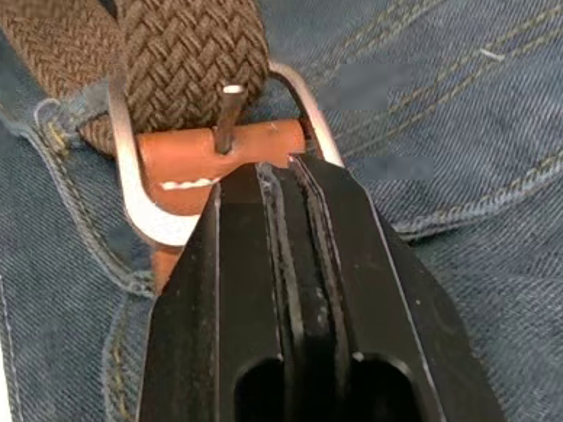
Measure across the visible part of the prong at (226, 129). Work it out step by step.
Actual size ~ 1.2 cm
Edge pixels: (221, 154), (237, 85)
Size in pixels = sqrt((237 - 221)**2 + (154 - 85)**2) = 71 px
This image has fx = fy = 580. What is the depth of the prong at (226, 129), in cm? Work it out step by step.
Distance from the camera = focal length * actual size / size in pixels = 580 * 1.2 / 71 = 9.8 cm
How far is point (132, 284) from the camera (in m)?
0.11
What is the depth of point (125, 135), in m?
0.10
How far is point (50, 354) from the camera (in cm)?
11.8
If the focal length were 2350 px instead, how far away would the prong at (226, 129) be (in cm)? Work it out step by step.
Distance from the camera = focal length * actual size / size in pixels = 2350 * 1.2 / 71 = 39.7 cm
